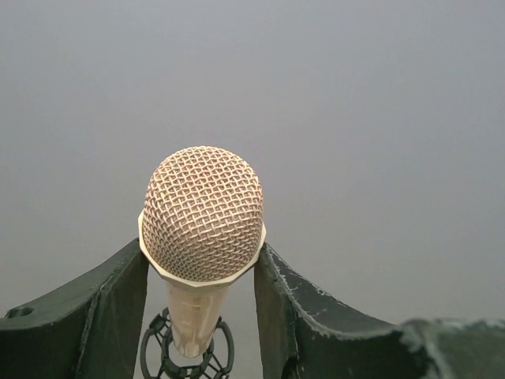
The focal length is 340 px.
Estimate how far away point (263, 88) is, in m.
0.275
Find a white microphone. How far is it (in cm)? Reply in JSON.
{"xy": [202, 230], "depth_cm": 10.6}
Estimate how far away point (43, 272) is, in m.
0.405
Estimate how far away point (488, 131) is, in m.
0.270
